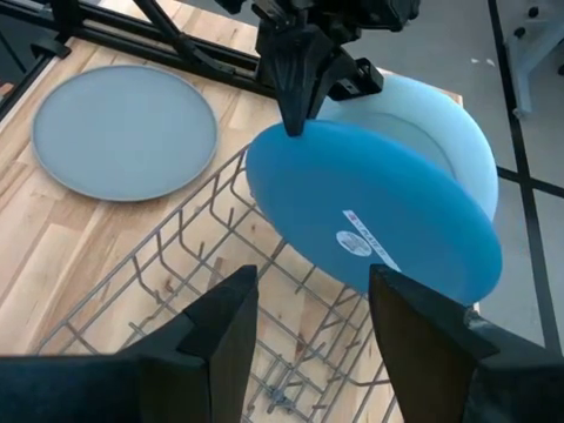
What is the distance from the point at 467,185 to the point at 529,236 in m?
1.767

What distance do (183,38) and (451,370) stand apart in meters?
0.697

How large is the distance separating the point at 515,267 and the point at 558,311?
243 mm

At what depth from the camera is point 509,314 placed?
155.2 cm

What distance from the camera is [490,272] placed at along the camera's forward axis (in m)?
0.305

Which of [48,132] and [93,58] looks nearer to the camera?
[48,132]

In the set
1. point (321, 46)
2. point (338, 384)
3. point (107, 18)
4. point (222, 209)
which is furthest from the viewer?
point (107, 18)

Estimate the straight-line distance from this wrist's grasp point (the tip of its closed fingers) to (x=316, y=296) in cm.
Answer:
43.7

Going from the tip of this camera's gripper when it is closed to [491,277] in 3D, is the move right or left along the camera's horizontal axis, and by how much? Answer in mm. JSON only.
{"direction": "right", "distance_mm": 161}

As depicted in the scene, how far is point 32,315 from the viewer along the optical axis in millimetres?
442

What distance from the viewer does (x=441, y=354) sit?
0.220ft

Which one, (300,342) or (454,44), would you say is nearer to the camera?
(300,342)

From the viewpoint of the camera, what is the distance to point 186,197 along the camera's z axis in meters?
0.563

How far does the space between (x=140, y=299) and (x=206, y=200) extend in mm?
171

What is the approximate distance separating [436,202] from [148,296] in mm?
368

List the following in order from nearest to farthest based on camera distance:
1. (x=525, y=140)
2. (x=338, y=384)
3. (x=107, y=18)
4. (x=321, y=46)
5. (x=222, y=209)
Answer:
(x=321, y=46) → (x=338, y=384) → (x=222, y=209) → (x=107, y=18) → (x=525, y=140)

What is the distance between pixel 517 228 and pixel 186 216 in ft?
5.798

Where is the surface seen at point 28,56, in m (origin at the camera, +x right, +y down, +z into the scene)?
(-0.432, -0.263, 0.636)

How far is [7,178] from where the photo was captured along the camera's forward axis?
51.8 centimetres

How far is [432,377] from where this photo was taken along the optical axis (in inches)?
2.76

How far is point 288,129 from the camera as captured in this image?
312 mm

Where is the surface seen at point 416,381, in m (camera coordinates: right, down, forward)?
(0.027, 0.034, 0.077)

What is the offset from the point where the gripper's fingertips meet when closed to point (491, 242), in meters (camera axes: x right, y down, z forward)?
(0.150, 0.005, 0.180)

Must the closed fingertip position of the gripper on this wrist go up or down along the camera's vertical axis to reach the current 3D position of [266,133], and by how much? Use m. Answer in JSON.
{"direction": "up", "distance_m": 0.089}

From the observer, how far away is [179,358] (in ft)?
0.184

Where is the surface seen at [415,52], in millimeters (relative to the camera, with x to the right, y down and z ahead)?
(815, -975, 2328)

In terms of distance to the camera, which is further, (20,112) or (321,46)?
(20,112)
